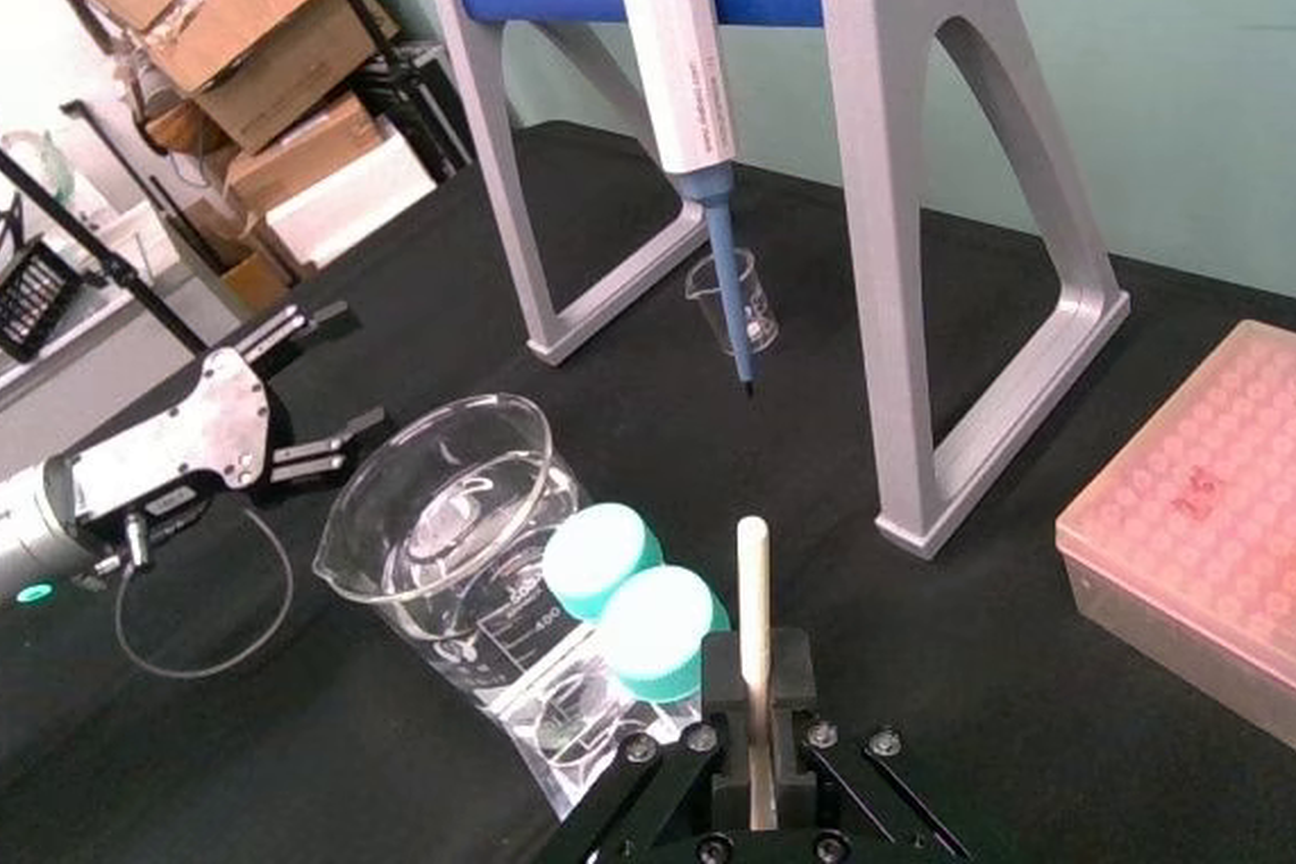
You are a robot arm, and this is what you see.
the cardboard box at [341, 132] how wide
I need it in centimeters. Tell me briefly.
Roughly 11.8 cm.
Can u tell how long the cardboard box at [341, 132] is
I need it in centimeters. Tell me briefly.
I make the cardboard box at [341, 132] about 29.6 cm.
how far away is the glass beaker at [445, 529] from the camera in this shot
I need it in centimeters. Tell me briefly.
Its depth is about 34.0 cm.
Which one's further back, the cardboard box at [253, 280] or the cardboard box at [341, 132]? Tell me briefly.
The cardboard box at [253, 280] is farther.
